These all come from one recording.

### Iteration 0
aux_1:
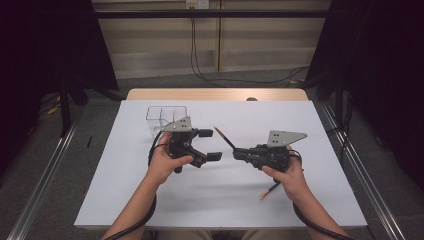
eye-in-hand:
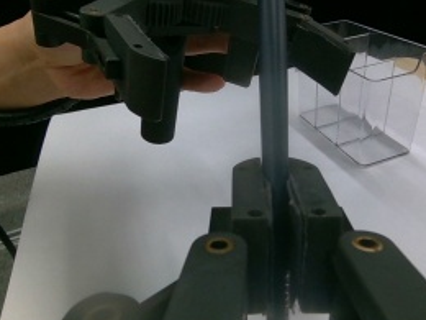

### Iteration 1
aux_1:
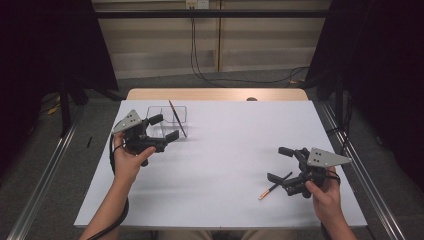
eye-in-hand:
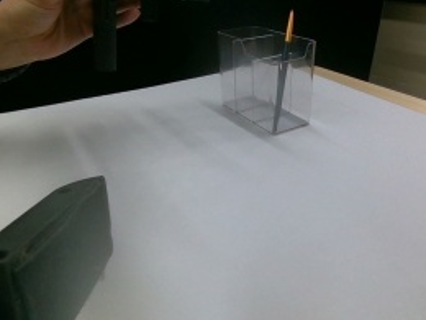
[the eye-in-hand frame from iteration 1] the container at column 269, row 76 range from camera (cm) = 38.6
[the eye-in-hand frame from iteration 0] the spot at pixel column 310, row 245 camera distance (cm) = 7.3
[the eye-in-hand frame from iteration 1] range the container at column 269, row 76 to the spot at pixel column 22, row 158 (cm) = 29.0
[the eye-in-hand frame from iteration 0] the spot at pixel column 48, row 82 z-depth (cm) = 25.3
